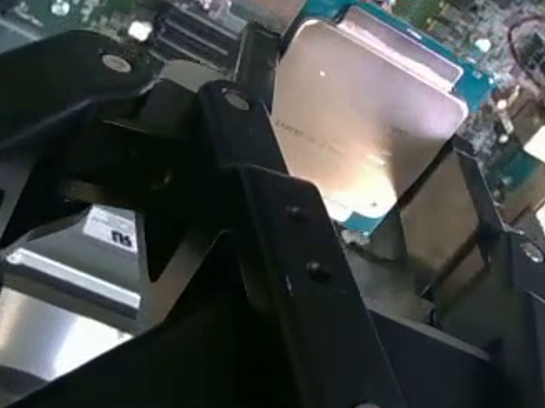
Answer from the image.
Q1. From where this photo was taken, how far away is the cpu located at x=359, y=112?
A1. 0.133 metres.

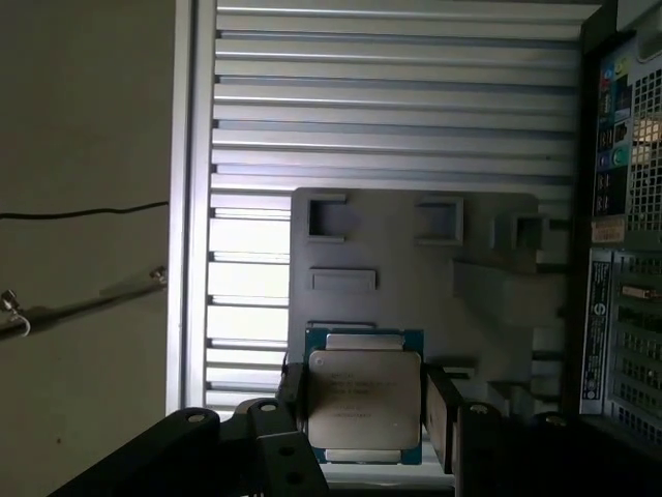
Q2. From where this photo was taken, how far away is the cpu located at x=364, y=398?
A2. 0.155 metres.

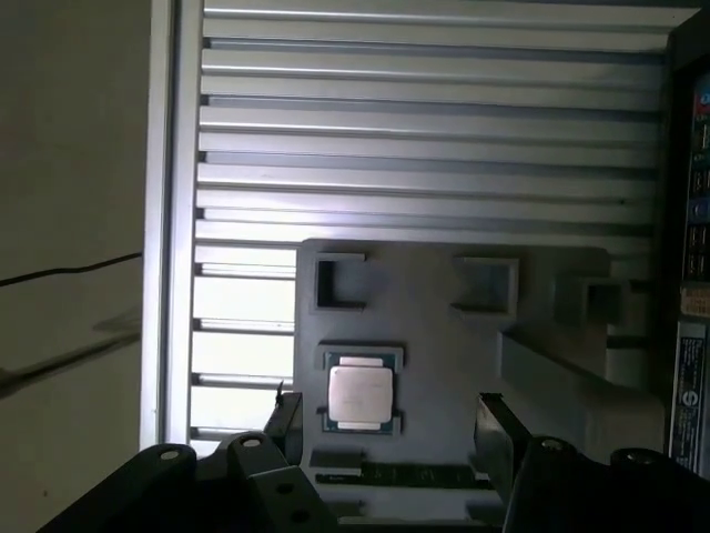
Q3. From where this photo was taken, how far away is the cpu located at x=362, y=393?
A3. 0.290 metres.

